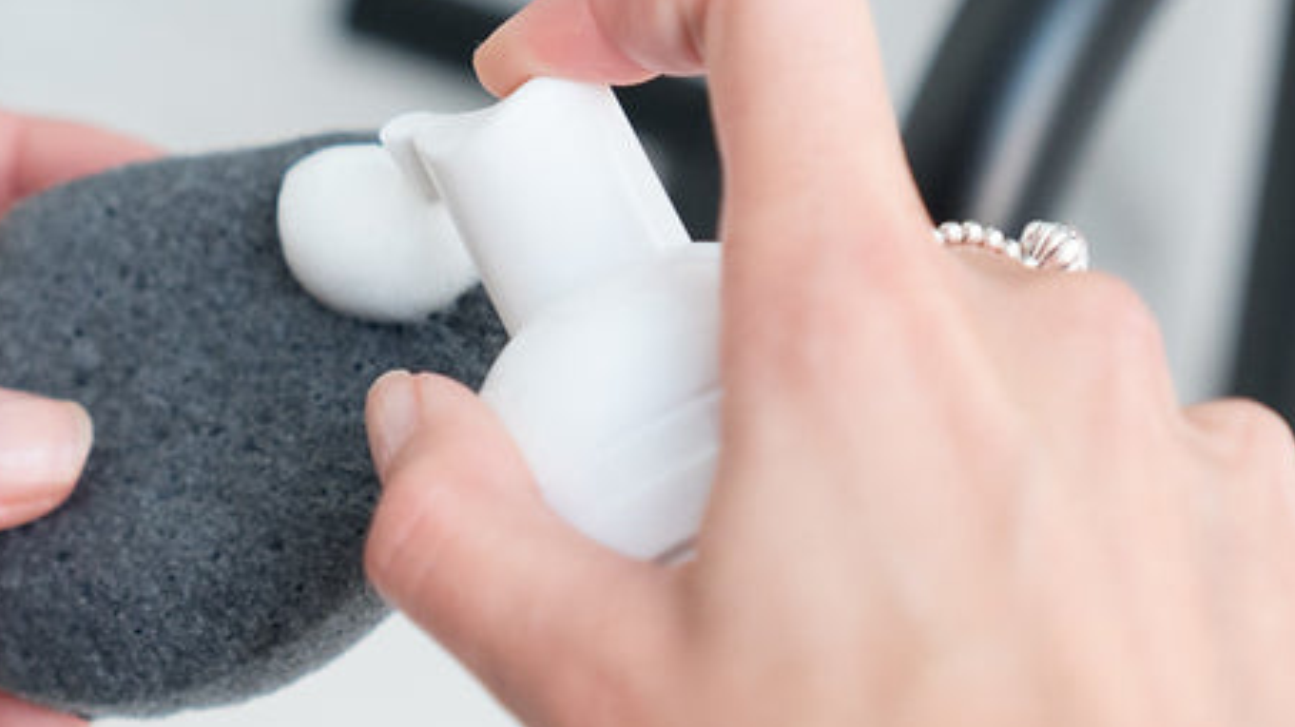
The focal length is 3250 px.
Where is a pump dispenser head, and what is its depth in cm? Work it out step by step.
Location: (586, 303)
Edges: (512, 98), (677, 554)
Apparent size = sqrt((677 - 512)^2 + (554 - 98)^2) = 485 px
Physical size: about 5.1 cm
Distance from the camera = focal length * physical size / apparent size = 3250 * 5.1 / 485 = 34.2 cm
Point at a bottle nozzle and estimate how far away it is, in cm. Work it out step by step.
Location: (540, 189)
Edges: (386, 129), (686, 243)
Apparent size = sqrt((686 - 386)^2 + (243 - 129)^2) = 321 px
Physical size: about 3.4 cm
Distance from the camera = focal length * physical size / apparent size = 3250 * 3.4 / 321 = 34.4 cm
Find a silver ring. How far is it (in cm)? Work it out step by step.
Location: (1025, 246)
Edges: (934, 229), (1091, 252)
Apparent size = sqrt((1091 - 934)^2 + (252 - 229)^2) = 159 px
Physical size: about 1.8 cm
Distance from the camera = focal length * physical size / apparent size = 3250 * 1.8 / 159 = 36.8 cm
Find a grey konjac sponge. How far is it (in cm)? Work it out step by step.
Location: (172, 440)
Edges: (126, 708), (212, 155)
Apparent size = sqrt((212 - 126)^2 + (708 - 155)^2) = 560 px
Physical size: about 6.9 cm
Distance from the camera = focal length * physical size / apparent size = 3250 * 6.9 / 560 = 40.0 cm
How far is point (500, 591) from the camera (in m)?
0.321
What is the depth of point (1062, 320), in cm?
33.2
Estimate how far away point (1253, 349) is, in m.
0.577
